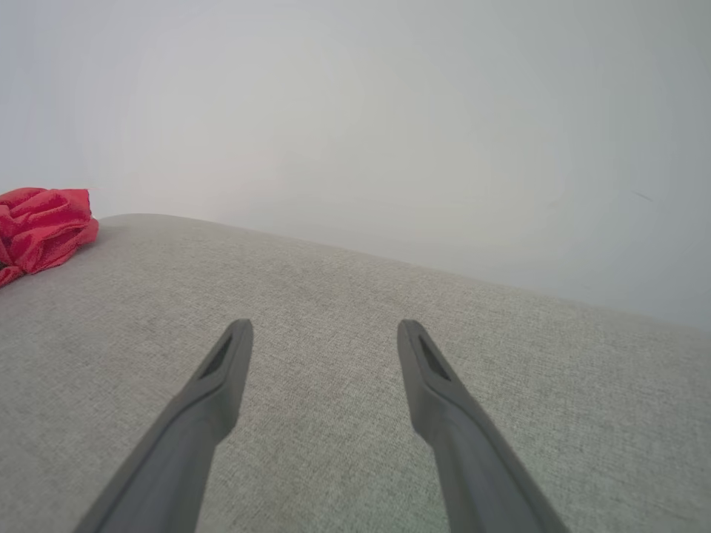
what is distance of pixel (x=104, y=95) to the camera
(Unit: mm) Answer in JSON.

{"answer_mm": 646}

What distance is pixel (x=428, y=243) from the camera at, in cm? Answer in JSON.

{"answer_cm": 48.1}

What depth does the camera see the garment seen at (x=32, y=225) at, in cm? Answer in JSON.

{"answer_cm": 30.2}

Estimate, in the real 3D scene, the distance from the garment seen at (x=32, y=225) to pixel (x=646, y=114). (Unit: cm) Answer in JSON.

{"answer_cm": 54.7}

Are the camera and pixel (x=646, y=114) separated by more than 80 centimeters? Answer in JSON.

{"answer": false}

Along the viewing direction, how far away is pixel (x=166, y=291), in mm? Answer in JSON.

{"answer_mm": 243}

